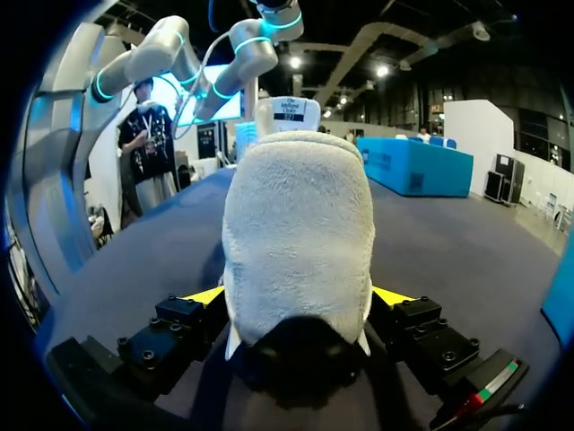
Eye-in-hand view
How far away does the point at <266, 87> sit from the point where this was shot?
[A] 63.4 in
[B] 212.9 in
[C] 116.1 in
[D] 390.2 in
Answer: B
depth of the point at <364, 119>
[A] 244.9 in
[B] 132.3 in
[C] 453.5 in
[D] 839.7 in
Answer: A
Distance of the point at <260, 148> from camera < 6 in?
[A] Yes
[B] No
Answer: A
